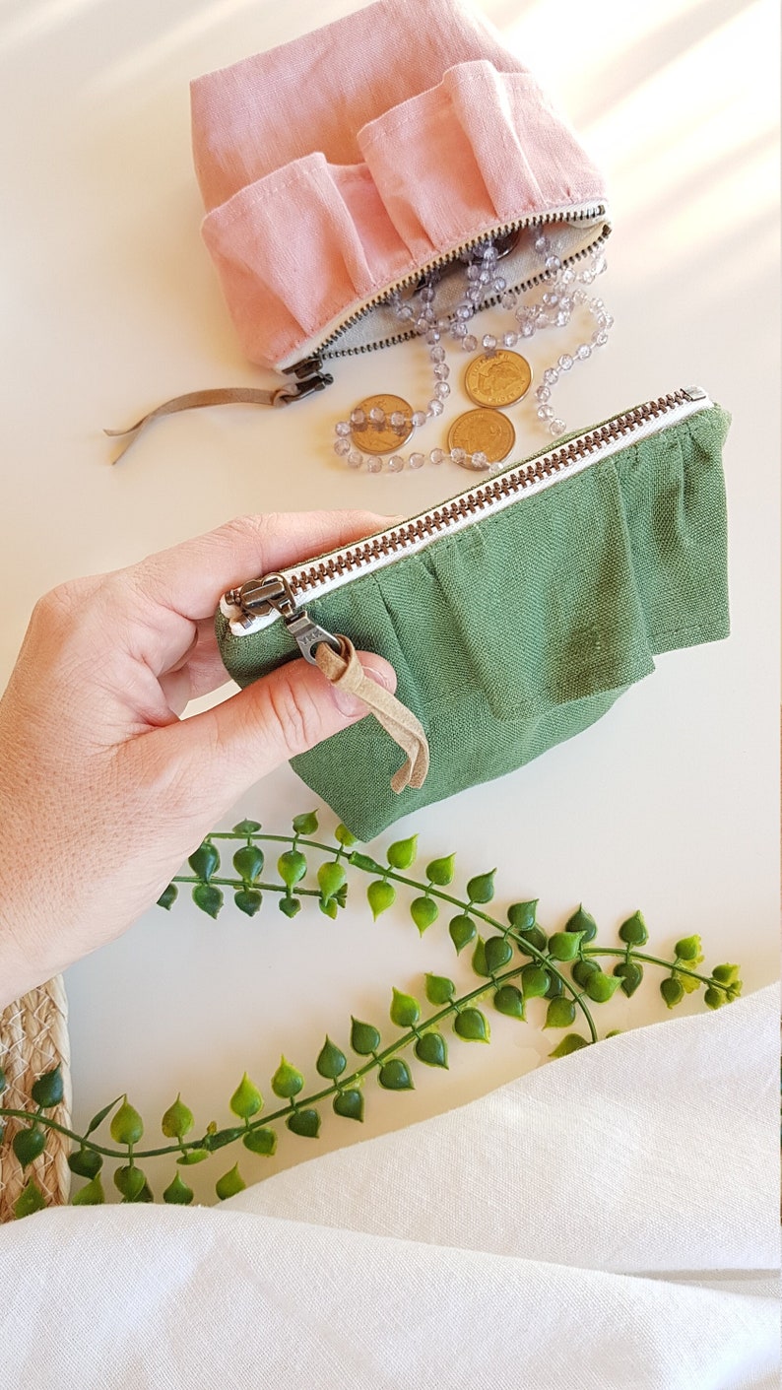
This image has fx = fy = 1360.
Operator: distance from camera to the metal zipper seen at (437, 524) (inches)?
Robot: 13.3 inches
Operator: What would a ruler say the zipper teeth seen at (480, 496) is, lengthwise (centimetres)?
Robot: 11.0 centimetres
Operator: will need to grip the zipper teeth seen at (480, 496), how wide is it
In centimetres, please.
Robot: 0.6 centimetres
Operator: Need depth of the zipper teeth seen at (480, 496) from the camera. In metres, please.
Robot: 0.341 metres
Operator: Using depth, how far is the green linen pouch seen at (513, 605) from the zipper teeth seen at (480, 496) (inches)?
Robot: 1.2 inches
